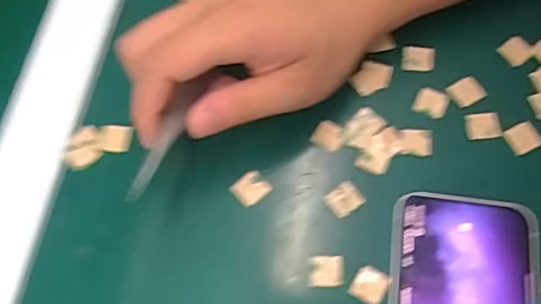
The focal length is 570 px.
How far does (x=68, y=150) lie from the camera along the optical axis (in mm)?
324

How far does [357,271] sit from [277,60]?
11.7 cm

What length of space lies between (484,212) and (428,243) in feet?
0.117

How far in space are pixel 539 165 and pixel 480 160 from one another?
32 mm

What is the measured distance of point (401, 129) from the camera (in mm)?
324

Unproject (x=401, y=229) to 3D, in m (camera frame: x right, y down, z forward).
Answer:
(0.069, 0.041, 0.297)

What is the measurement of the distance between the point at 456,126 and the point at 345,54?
0.083 m

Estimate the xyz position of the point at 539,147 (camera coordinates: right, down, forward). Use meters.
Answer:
(0.152, -0.003, 0.319)

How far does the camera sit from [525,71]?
1.111 feet

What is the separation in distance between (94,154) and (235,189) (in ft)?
0.272

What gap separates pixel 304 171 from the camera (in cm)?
31.8

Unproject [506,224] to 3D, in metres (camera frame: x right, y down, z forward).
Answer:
(0.124, 0.038, 0.297)

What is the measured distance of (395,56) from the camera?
34.2cm

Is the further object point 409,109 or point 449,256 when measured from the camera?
point 409,109

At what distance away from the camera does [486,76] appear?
1.106 feet

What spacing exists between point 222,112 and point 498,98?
168mm

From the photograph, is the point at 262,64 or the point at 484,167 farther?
the point at 484,167

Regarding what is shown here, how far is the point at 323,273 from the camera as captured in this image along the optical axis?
0.970 feet

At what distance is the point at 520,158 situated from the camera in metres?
0.317

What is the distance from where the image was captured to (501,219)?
11.72 inches
